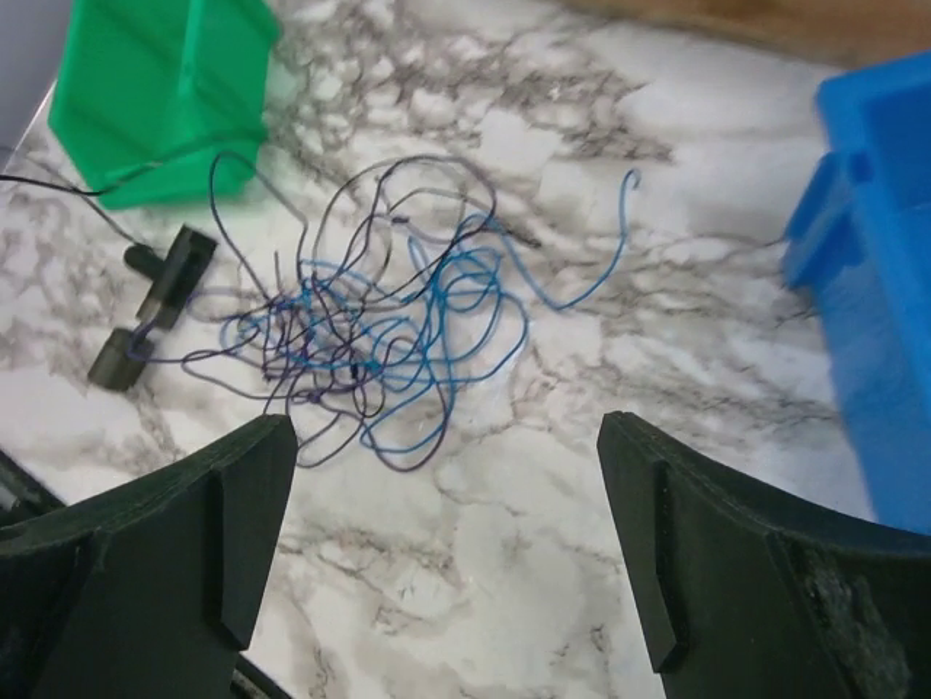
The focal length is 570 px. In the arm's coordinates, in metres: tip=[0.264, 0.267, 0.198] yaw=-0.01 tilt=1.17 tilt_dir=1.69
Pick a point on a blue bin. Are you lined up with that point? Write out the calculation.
Blue bin: at (858, 233)
Going straight down, the gripper lands at: (553, 473)
Error right in the image ≈ 0.128 m
Error up in the image ≈ 0.070 m
Image right, in the arm's axes = (cos(yaw), sin(yaw)) = (cos(-0.01), sin(-0.01)) = (1.000, -0.010)
Image up, in the arm's axes = (-sin(yaw), cos(yaw)) = (0.010, 1.000)
Move = error right × image right + error up × image up = 0.128 × (1.000, -0.010) + 0.070 × (0.010, 1.000) = (0.129, 0.069) m
Goal = tip + move = (0.264, 0.267) + (0.129, 0.069) = (0.393, 0.336) m
Length of the move = √(0.129² + 0.069²) = 0.146 m
Lined up (within 0.02 m)? 0.146 ≥ 0.02, so no
